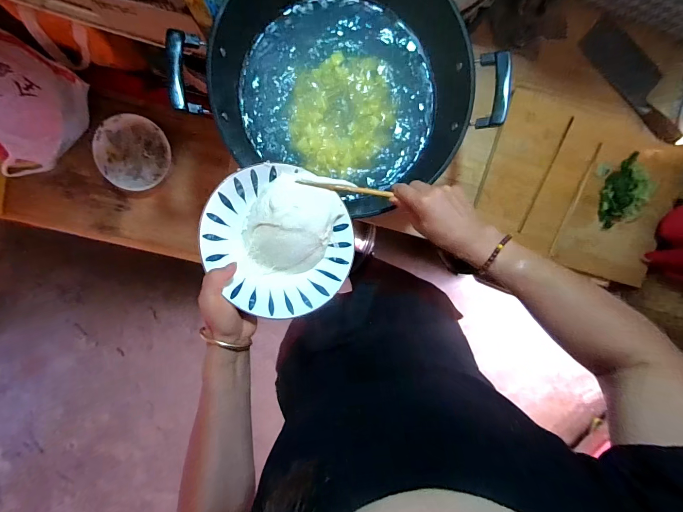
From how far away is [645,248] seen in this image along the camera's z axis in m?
0.751

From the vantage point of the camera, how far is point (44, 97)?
70.8 centimetres

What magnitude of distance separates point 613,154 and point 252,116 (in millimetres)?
775

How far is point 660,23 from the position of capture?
691 mm

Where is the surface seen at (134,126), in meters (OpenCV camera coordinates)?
(-0.515, -0.322, 0.797)

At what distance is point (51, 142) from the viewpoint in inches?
29.28

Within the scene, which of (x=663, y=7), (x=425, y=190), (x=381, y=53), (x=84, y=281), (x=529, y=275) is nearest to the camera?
(x=529, y=275)

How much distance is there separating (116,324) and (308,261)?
1447mm

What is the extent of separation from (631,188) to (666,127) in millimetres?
184

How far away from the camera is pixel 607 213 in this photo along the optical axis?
28.67 inches

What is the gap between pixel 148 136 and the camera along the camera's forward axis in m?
0.803

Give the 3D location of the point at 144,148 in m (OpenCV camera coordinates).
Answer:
(-0.498, -0.271, 0.808)

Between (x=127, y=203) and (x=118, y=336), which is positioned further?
(x=118, y=336)

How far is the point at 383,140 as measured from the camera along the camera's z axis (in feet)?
1.798

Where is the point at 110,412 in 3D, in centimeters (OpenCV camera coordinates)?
(-109.6, 73.9, 151.8)

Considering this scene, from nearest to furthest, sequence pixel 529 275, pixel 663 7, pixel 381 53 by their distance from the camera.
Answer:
pixel 529 275 → pixel 381 53 → pixel 663 7

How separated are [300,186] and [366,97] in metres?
0.233

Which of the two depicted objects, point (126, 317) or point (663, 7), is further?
point (126, 317)

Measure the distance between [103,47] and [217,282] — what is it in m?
0.753

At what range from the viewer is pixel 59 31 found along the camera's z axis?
71.4 centimetres

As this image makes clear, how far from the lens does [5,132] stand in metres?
0.680

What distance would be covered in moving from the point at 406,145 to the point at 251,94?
268mm

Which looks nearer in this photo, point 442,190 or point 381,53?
point 442,190
